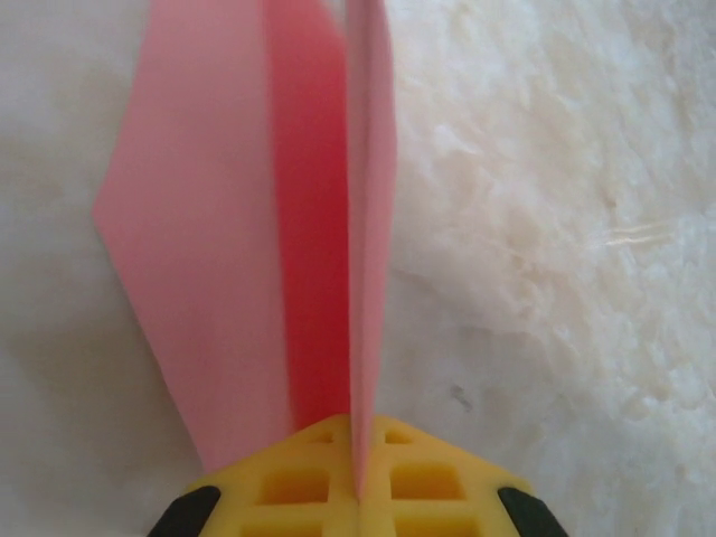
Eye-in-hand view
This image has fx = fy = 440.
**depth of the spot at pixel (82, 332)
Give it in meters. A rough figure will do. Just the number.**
0.11

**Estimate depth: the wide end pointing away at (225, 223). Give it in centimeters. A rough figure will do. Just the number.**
13

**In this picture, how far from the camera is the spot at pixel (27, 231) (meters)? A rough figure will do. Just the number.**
0.11

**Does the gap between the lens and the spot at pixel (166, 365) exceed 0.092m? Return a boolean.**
true

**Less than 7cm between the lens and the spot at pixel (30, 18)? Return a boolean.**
false

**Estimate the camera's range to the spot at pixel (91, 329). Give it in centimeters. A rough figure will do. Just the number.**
11

